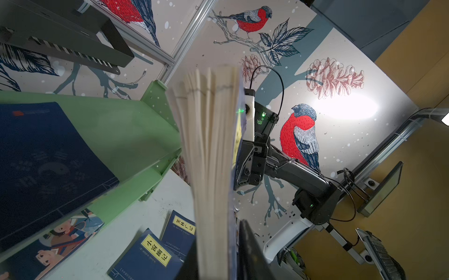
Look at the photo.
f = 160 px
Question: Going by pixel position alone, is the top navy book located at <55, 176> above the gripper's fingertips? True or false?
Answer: true

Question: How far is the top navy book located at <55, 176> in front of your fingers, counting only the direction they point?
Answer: 6.5 cm

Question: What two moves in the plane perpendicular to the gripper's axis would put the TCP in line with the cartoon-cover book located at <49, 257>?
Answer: left 23.7 cm and down 14.7 cm

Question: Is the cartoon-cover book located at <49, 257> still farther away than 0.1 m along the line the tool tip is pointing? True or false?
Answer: false

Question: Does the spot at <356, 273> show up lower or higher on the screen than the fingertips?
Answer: lower

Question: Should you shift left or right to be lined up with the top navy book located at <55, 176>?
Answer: left

